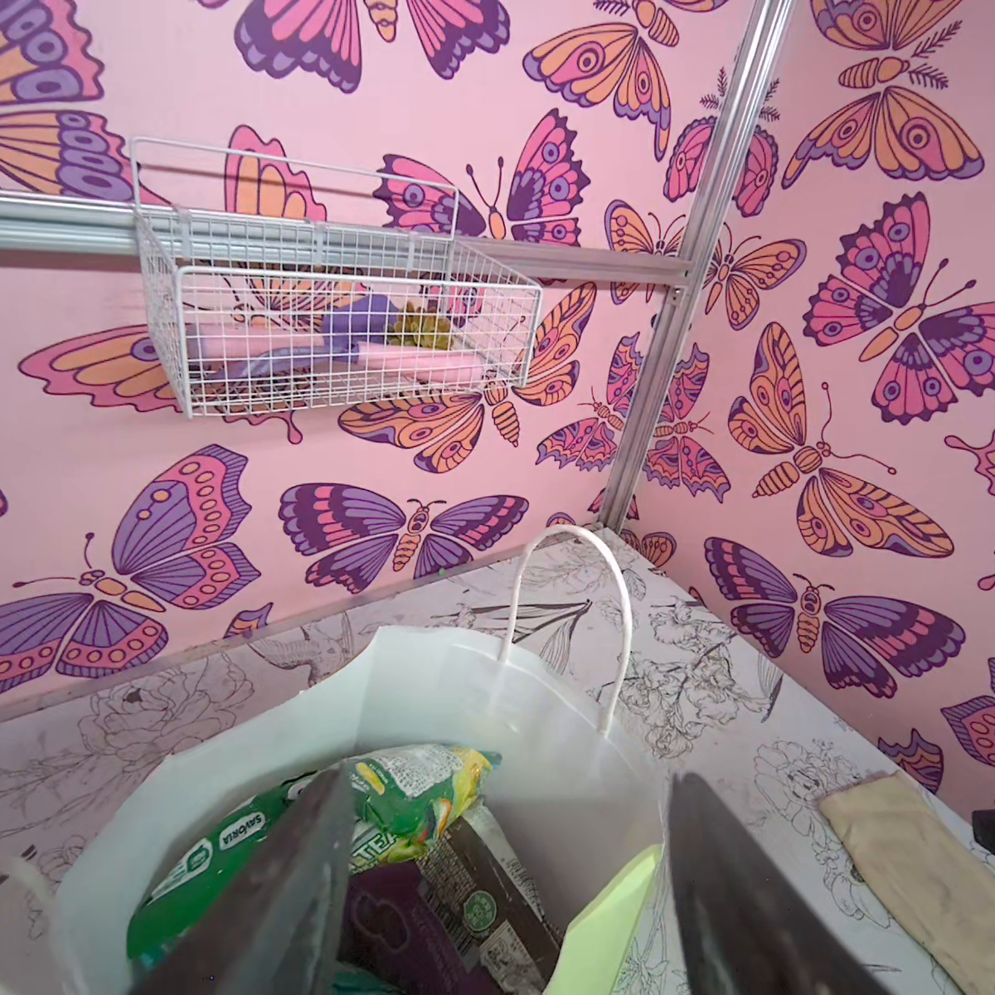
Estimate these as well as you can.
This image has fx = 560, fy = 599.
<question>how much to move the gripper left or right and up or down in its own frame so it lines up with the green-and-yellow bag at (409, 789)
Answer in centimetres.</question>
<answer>left by 4.9; down by 15.1</answer>
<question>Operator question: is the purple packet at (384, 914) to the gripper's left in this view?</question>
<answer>Yes</answer>
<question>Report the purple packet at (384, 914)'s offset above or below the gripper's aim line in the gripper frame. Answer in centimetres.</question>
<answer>down by 25.2</answer>
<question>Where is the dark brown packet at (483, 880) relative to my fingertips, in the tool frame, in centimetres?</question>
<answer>left by 1.6; down by 21.6; forward by 11.1</answer>
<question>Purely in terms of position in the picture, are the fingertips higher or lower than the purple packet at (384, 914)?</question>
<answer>Higher</answer>
